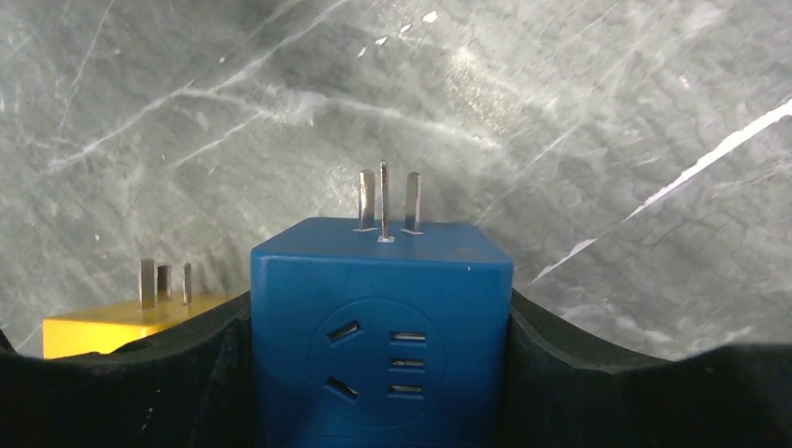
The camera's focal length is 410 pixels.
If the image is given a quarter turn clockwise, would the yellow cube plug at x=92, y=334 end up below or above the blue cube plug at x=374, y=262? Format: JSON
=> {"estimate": "above"}
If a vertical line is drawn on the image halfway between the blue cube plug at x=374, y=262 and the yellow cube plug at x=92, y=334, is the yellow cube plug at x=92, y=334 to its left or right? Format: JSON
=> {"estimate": "left"}
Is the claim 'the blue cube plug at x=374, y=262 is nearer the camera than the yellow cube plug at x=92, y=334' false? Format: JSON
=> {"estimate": "no"}
